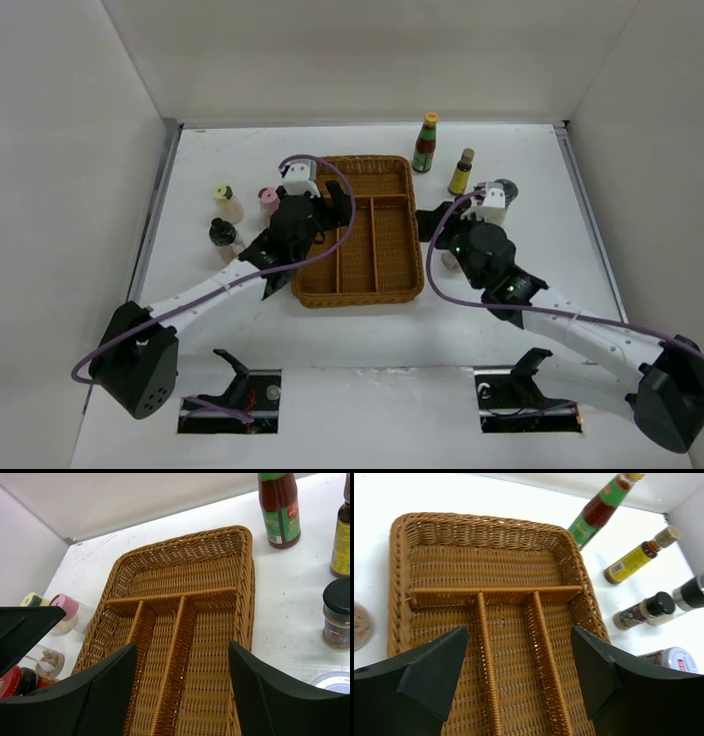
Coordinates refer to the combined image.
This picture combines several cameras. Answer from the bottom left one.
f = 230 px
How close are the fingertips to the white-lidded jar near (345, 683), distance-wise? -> That's about 0.145 m.
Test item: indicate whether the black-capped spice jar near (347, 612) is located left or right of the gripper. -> Right, as far as I can tell.
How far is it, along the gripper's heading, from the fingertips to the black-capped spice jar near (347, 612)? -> Something like 0.057 m.
